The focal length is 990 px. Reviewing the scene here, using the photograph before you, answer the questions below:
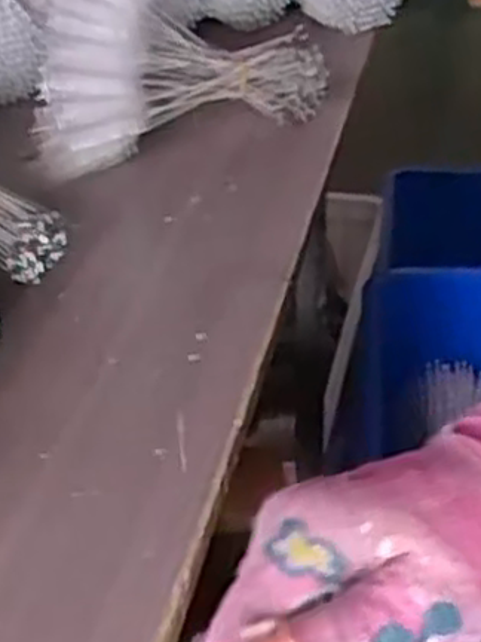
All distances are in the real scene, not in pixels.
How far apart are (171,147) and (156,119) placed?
0.02 meters

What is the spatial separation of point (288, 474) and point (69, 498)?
62.8 cm

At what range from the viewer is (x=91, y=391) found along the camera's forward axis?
1.666ft

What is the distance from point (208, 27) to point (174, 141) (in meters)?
0.23

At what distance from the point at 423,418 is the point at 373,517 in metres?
0.66

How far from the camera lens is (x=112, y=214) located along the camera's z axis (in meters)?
0.64

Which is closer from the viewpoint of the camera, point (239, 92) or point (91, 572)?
point (91, 572)

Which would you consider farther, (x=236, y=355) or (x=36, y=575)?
(x=236, y=355)

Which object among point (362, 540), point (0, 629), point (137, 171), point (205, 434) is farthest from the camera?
point (137, 171)

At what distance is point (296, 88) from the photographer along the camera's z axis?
2.372ft

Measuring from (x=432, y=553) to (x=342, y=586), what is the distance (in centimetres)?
2.6

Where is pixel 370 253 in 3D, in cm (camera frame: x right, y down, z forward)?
(19.0, -9.9, 144.7)

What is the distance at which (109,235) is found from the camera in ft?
2.05

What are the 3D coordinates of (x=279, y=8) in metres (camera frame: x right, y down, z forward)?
(0.036, -0.282, 0.902)

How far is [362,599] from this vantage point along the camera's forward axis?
0.26m

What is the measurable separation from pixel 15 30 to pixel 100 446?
1.452 ft

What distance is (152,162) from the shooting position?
26.91 inches

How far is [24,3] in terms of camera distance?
79.1 cm

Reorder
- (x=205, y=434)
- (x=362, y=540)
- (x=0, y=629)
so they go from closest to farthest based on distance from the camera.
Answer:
1. (x=362, y=540)
2. (x=0, y=629)
3. (x=205, y=434)

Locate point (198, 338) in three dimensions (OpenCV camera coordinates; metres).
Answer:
(-0.023, 0.009, 0.537)

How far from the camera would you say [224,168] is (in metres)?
0.69

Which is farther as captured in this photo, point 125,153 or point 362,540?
point 125,153

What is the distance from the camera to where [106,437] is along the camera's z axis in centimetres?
47.7
